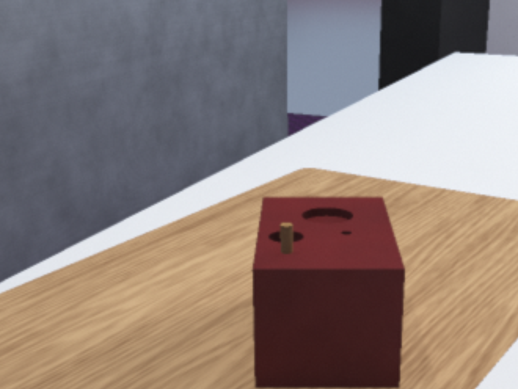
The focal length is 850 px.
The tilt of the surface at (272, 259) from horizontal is 1 deg.
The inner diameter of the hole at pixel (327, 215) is 2.5cm.
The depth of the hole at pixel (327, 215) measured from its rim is 0.4cm.
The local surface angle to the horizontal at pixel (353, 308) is 90 deg.
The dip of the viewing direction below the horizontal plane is 16 deg.
